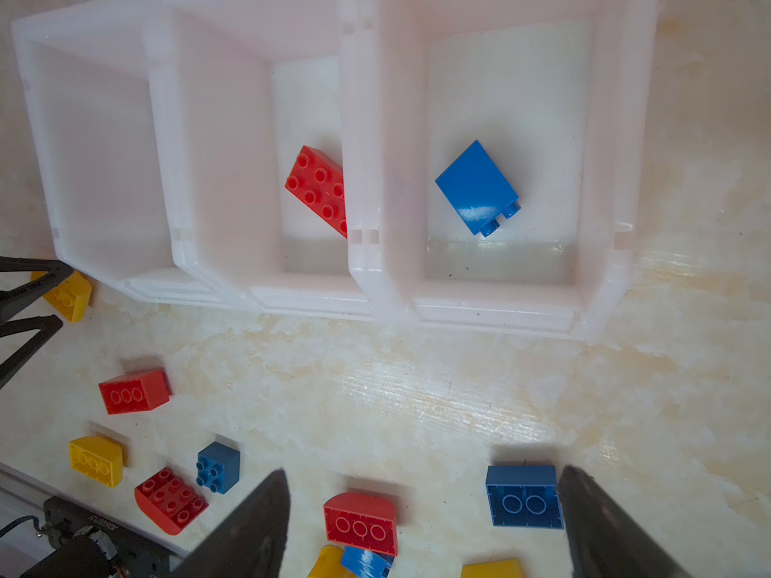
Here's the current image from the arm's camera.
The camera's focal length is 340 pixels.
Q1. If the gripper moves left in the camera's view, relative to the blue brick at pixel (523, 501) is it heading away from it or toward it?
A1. away from it

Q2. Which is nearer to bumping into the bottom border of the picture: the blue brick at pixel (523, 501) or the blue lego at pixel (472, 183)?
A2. the blue brick

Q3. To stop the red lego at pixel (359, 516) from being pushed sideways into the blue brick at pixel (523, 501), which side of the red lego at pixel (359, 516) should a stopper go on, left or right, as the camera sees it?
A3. right

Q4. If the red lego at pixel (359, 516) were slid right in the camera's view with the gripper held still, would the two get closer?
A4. yes

